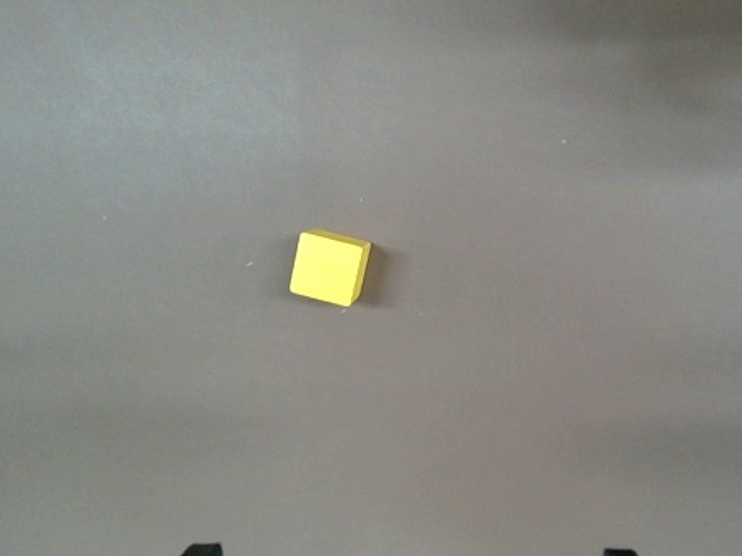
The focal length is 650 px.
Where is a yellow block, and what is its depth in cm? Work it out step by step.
Position in the image: (330, 260)
Edges: (294, 258), (362, 275)
Apparent size = √((362 − 294)² + (275 − 258)²) = 70 px
Actual size ≈ 5.5 cm
Distance from the camera = focal length × actual size ÷ apparent size = 650 × 5.5 ÷ 70 = 51.1 cm
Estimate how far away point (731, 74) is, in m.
0.509
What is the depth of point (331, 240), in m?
0.500
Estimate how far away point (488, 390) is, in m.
0.573
